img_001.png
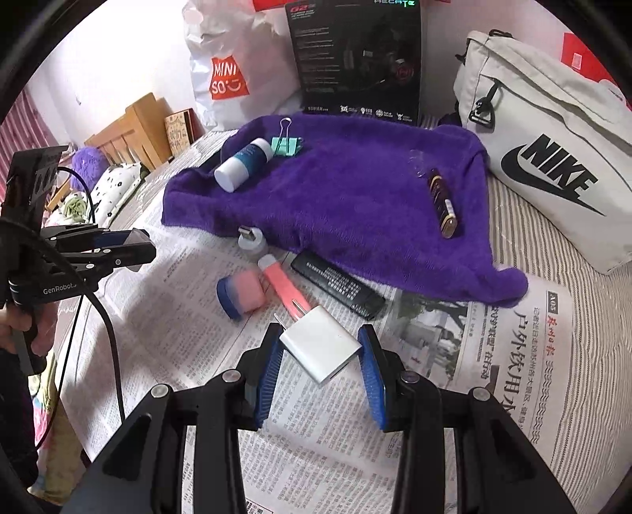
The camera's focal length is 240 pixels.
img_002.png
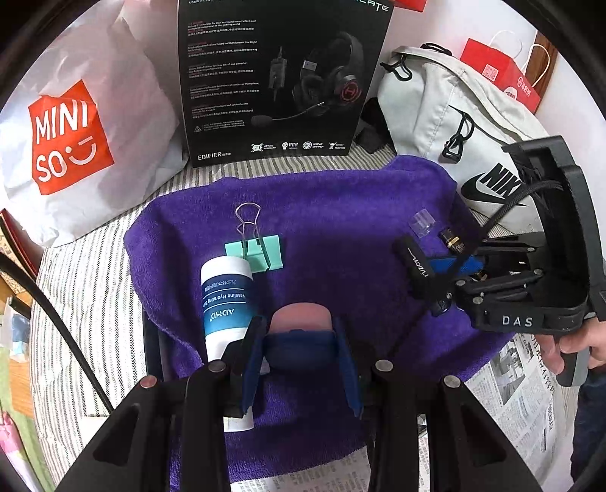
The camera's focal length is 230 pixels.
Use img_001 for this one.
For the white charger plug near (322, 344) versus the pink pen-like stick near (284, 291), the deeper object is the pink pen-like stick.
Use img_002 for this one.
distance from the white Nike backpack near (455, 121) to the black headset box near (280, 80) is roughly 20.7 cm
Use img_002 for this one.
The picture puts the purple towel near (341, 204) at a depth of 22.4 cm.
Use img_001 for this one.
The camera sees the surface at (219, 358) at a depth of 16.6 cm.
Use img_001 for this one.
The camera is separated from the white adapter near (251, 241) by 20.0 cm.
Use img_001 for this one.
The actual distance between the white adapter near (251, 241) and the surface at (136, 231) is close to 11.2 cm.
